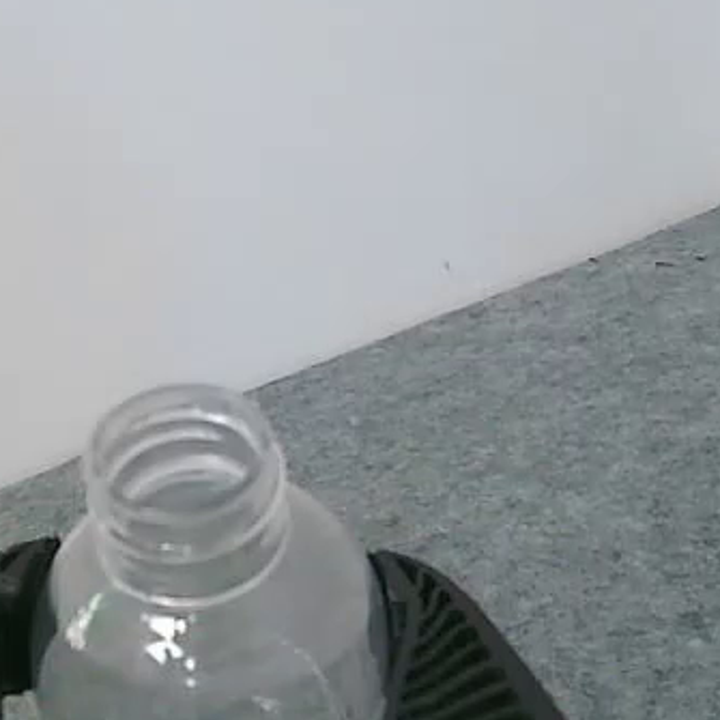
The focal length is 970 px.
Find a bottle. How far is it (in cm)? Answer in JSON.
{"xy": [209, 671], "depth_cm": 11.0}
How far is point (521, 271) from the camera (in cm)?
56.4
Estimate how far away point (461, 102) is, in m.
0.51
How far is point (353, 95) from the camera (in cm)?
48.7
